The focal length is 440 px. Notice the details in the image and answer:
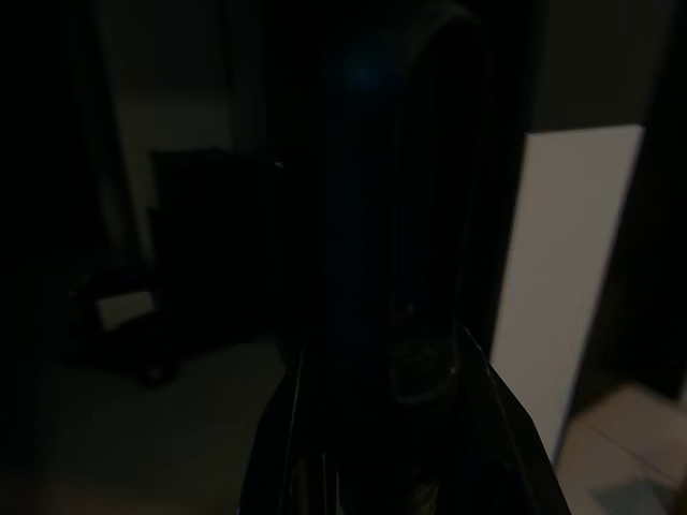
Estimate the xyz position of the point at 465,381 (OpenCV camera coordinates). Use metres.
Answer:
(0.021, 0.022, 0.072)

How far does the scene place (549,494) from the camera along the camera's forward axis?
61 mm

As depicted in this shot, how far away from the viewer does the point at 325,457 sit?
71 mm

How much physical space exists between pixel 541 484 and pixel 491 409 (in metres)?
0.012

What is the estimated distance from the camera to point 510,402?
0.231 ft

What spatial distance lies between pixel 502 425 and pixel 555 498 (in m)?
0.012

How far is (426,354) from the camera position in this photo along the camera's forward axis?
70mm

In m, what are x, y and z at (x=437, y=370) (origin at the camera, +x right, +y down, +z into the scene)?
(0.016, 0.020, 0.069)

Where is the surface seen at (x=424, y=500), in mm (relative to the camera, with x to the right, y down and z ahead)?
(15, 45, 76)

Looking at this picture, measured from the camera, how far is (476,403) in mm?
69

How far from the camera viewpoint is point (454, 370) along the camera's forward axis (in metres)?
0.070

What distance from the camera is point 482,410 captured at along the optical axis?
6.8 centimetres

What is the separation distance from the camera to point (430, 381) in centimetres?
6.8

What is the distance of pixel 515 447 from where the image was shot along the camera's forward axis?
0.212 feet
